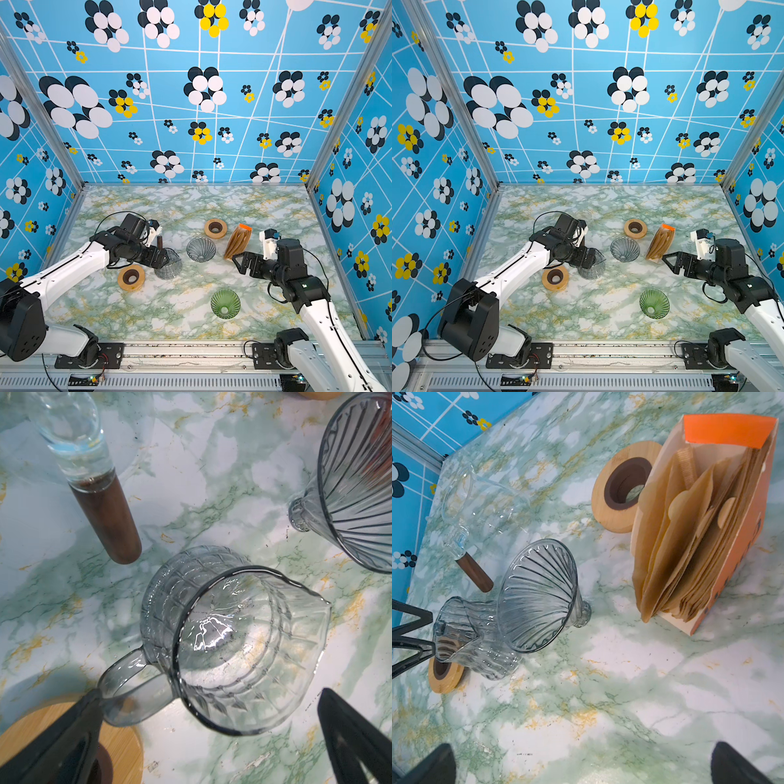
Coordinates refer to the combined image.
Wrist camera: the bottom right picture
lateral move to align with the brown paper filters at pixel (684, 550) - 7 centimeters to the right
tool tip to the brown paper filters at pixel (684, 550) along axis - 12 centimeters
